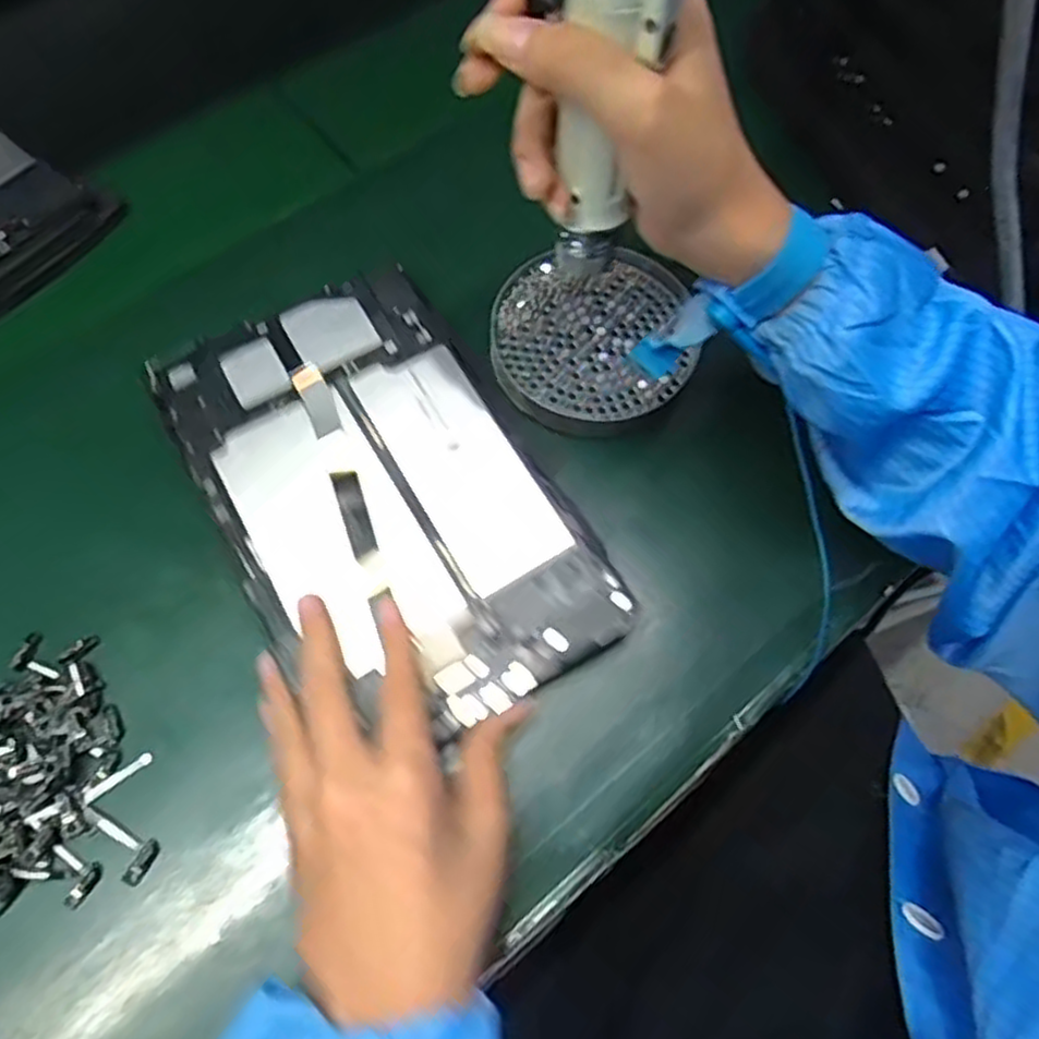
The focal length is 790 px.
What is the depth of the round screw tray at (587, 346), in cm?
44.2
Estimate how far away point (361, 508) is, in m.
0.38
